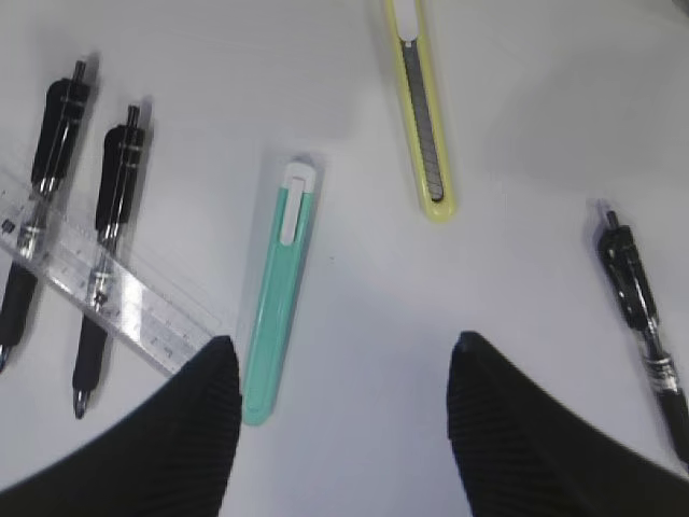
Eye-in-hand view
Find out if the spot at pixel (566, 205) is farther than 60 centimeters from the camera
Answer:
no
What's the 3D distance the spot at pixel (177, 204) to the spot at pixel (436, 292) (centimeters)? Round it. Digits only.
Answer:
13
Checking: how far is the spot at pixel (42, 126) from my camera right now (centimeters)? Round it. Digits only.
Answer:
24
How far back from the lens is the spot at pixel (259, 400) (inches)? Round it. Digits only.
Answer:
10
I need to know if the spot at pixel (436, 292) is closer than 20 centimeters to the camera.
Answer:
no
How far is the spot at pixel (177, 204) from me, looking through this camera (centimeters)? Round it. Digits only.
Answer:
25
